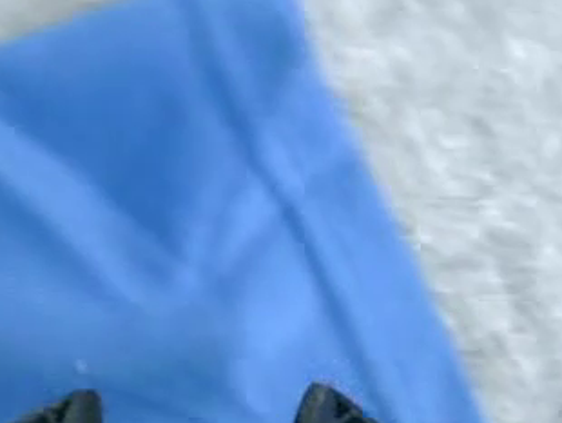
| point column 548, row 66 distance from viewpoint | 158 mm |
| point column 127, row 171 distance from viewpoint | 161 mm |
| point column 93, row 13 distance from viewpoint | 162 mm |
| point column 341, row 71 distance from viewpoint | 160 mm |
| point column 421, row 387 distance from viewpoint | 158 mm |
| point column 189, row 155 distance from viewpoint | 161 mm |
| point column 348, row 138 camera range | 159 mm |
